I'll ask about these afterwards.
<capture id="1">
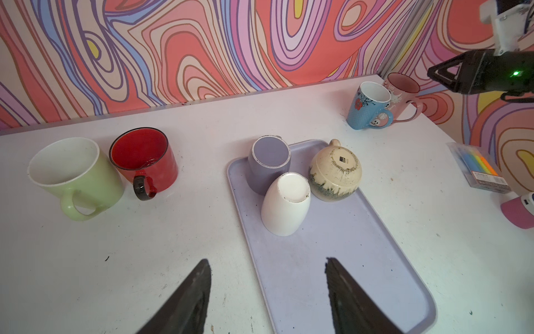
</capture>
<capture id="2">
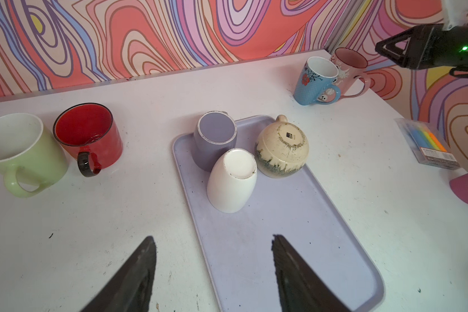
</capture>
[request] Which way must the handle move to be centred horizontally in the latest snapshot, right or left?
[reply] right
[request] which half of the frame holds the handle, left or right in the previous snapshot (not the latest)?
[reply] left
